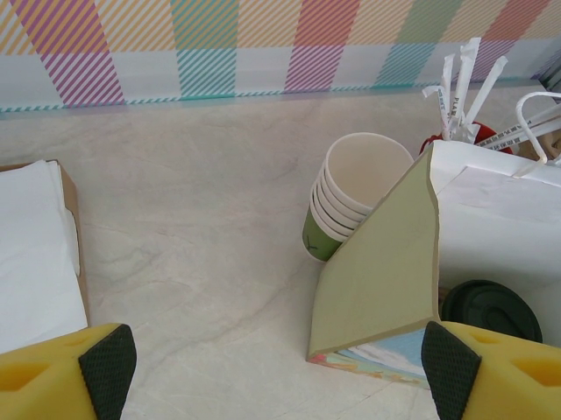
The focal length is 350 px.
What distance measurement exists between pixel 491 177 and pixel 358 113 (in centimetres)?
39.2

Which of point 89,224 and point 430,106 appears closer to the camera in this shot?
point 89,224

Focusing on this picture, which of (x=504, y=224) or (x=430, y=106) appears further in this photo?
(x=430, y=106)

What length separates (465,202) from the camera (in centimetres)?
25.5

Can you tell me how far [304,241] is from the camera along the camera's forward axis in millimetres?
434

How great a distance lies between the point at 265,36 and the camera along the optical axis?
49.9 centimetres

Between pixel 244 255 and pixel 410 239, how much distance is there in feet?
0.877

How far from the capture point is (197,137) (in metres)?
0.515

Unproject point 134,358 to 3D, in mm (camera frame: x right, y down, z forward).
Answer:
(-39, 41, 95)

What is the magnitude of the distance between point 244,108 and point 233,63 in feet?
0.229

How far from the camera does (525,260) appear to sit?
0.314 m

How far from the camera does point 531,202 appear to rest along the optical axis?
24.2 centimetres

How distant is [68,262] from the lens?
0.341m

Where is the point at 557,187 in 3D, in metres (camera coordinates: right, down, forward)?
(0.185, -0.015, 0.223)

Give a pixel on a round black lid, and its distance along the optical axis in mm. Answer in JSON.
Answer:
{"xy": [488, 307], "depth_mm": 316}

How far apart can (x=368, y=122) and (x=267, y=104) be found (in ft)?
0.567

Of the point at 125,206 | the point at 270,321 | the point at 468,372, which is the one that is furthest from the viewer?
the point at 125,206

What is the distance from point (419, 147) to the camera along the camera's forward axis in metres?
0.573
